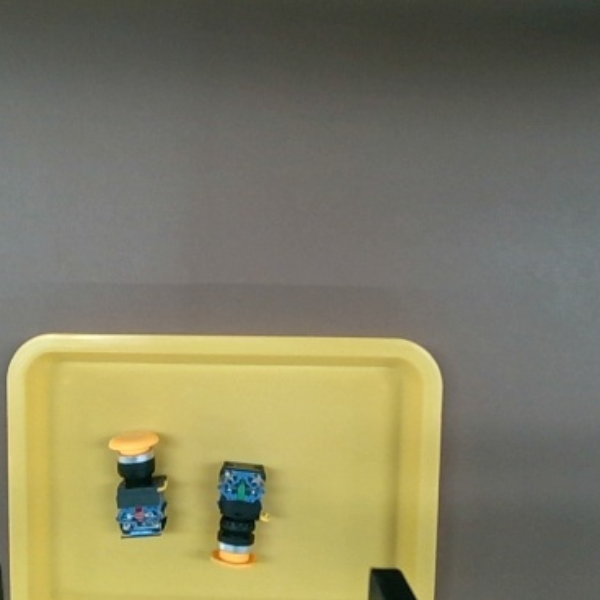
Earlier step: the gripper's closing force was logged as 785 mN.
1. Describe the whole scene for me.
A yellow tray with rounded corners sits on a plain grey-brown surface. Inside it lie two button-like parts with orange caps and dark bodies, pointing in opposite directions. Dark gripper tips show at the bottom of the view.
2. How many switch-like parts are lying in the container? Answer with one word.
Two
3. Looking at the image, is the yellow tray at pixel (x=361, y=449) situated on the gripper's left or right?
right
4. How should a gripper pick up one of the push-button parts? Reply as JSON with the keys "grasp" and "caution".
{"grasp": "close the jaws gently across the dark middle of the body", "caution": "avoid pressing the cap or pulling on the small side tab"}
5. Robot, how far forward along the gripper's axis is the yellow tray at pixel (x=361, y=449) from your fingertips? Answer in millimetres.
338 millimeters
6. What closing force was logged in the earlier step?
785 mN
